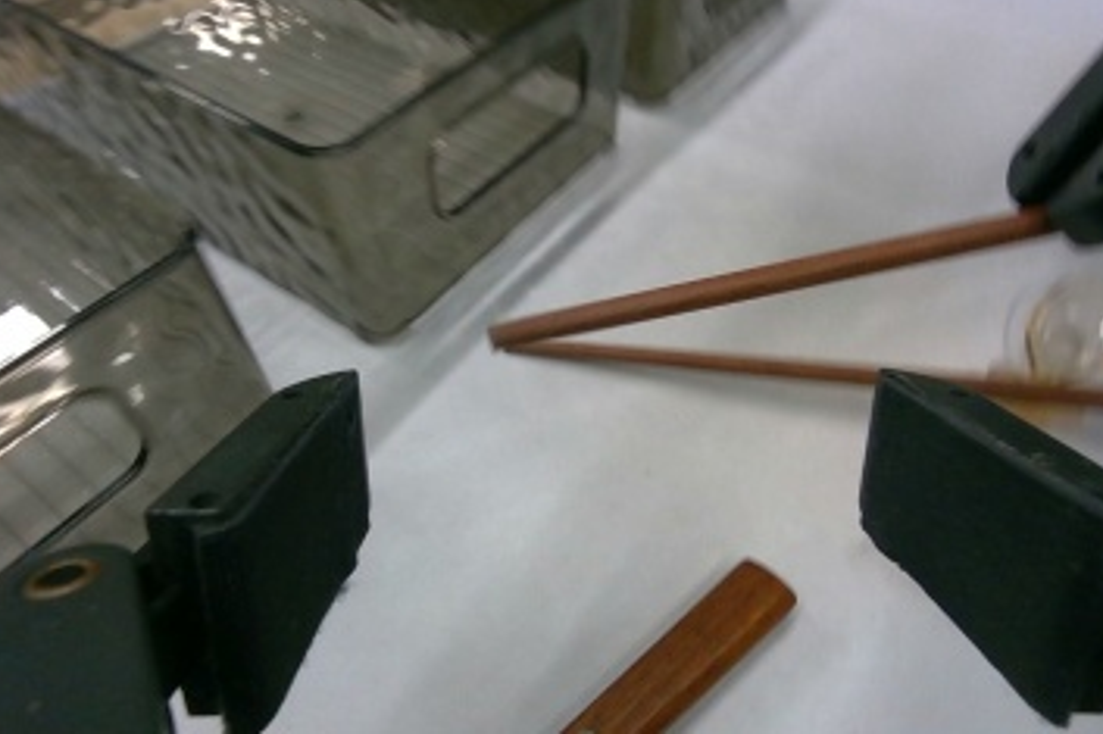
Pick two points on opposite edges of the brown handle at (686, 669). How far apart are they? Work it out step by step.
Real size ~ 1.4 cm
Opposite edges: (660, 642), (705, 689)
Size in pixels = sqrt((705 - 660)**2 + (689 - 642)**2) = 65 px
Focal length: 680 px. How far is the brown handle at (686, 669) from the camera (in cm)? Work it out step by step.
Depth = focal length * real size / size in pixels = 680 * 1.4 / 65 = 14.6 cm
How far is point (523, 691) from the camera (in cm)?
16.1
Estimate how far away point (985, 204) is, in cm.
27.7
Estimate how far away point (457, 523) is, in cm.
18.8
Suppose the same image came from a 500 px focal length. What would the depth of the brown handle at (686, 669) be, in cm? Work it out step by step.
Depth = focal length * real size / size in pixels = 500 * 1.4 / 65 = 10.8 cm
